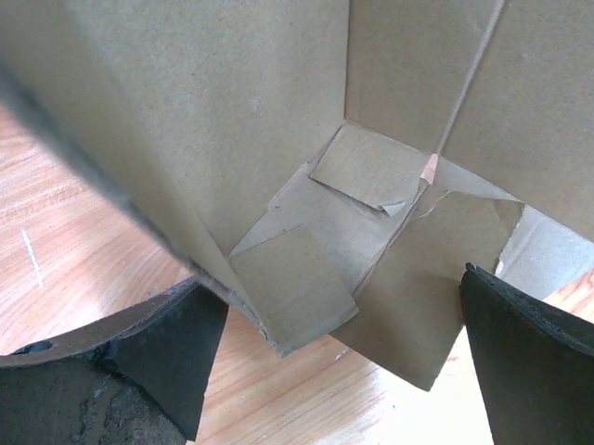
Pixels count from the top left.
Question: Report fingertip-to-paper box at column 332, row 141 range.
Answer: 5.8 cm

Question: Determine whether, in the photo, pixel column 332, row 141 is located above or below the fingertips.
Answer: above

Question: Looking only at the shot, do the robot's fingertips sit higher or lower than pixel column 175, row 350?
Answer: higher

